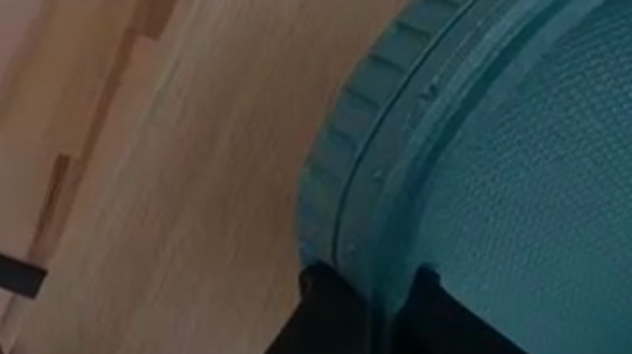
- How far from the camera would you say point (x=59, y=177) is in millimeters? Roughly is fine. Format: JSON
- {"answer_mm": 269}
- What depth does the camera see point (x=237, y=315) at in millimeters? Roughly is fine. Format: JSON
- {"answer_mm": 145}
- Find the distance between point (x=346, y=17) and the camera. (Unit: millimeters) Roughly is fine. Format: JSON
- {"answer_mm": 151}
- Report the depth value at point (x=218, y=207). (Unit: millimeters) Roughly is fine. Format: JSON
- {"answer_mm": 141}
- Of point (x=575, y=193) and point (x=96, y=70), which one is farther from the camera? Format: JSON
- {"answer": "point (x=96, y=70)"}
